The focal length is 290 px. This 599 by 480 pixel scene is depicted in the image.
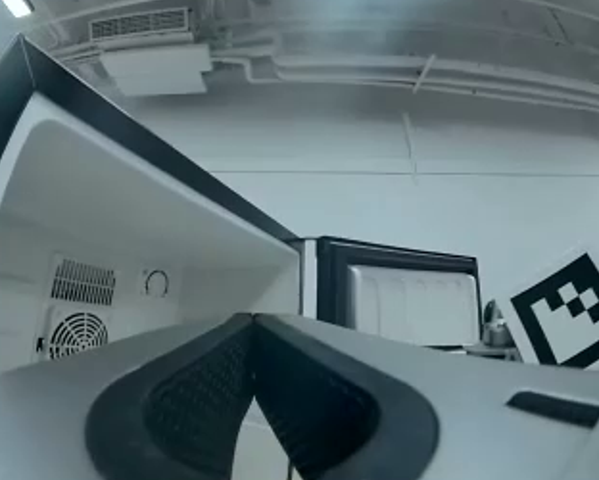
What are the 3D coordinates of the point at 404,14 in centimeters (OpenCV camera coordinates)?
(108.4, -208.3, 218.3)

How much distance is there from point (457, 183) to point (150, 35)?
2837mm

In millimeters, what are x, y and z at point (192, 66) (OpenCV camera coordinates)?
(-872, -1417, 1988)

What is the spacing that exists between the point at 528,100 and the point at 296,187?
2349mm

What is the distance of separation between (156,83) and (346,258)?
8.614 ft

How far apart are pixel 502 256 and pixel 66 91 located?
2806 mm

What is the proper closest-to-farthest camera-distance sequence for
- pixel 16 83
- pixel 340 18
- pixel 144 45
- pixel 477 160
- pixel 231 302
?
pixel 16 83 → pixel 231 302 → pixel 144 45 → pixel 340 18 → pixel 477 160

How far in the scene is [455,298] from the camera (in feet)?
1.833

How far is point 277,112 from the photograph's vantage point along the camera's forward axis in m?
2.521

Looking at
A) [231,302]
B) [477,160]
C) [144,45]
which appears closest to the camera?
[231,302]

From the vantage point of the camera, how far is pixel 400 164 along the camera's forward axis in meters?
2.409

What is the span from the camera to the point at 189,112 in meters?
2.522

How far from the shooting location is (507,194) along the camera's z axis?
2.353 metres

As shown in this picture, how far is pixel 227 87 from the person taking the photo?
2.591 meters

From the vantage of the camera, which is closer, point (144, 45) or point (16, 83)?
point (16, 83)

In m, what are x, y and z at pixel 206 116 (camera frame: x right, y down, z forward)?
(-0.896, -1.180, 2.510)

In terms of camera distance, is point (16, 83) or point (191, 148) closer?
point (16, 83)

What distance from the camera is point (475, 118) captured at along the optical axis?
252.1cm

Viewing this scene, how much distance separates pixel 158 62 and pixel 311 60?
1297 mm

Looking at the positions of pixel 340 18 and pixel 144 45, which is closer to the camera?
pixel 144 45

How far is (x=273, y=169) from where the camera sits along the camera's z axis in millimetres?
2401

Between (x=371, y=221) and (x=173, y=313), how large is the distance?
201.6 centimetres

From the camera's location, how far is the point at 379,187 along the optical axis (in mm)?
2363
